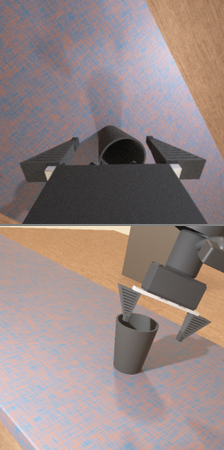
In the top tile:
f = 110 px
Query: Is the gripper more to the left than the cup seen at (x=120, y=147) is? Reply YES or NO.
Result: YES
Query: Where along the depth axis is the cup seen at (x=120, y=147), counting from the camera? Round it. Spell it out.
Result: Twenty-four centimetres
